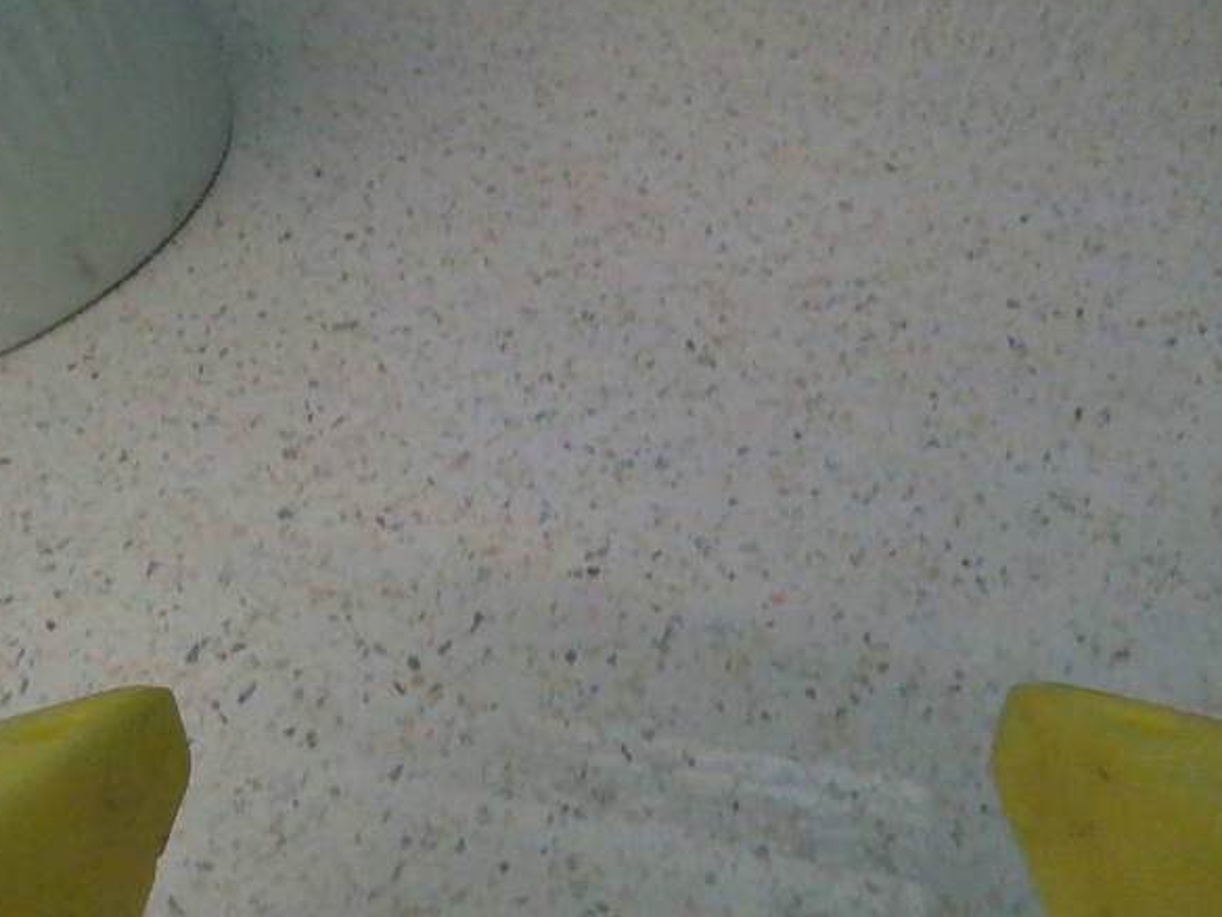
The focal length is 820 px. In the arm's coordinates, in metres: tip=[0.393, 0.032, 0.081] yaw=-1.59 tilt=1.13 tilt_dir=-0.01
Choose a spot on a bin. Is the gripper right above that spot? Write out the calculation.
Bin: pixel (28, 124)
Going straight down, the gripper lands at: (588, 855)
Error right in the image: about -0.130 m
Error up in the image: about 0.142 m
Image right, in the arm's axes = (cos(yaw), sin(yaw)) = (cos(-1.59), sin(-1.59)) = (-0.019, -1.000)
Image up, in the arm's axes = (-sin(yaw), cos(yaw)) = (1.000, -0.019)
Move = error right * image right + error up * image up = -0.130 * (-0.019, -1.000) + 0.142 * (1.000, -0.019) = (0.144, 0.127) m
New position = tip + move = (0.393, 0.032) + (0.144, 0.127) = (0.537, 0.159) m
Length of the move = sqrt(0.144^2 + 0.127^2) = 0.192 m
Lined up (within 0.02 m)? 0.192 >= 0.02, so no
